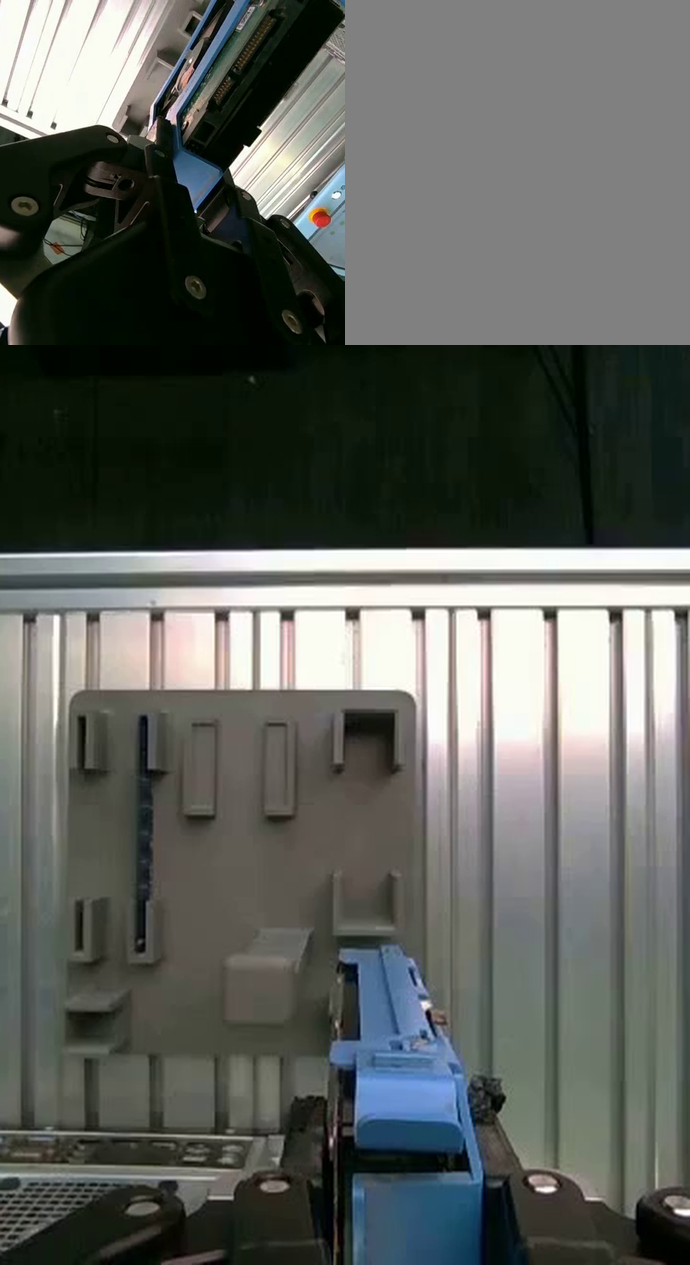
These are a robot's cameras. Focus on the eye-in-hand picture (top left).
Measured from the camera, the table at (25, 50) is 40.0 centimetres away.
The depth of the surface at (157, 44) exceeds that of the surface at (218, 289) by 32.1 centimetres.
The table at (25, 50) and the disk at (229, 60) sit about 38.4 centimetres from each other.
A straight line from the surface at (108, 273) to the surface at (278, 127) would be 46.4 centimetres long.
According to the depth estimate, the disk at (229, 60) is 12.4 centimetres from the camera.
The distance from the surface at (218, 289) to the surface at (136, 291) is 2.3 centimetres.
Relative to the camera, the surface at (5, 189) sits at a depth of 7.0 centimetres.
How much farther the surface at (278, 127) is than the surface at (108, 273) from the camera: 41.1 centimetres.
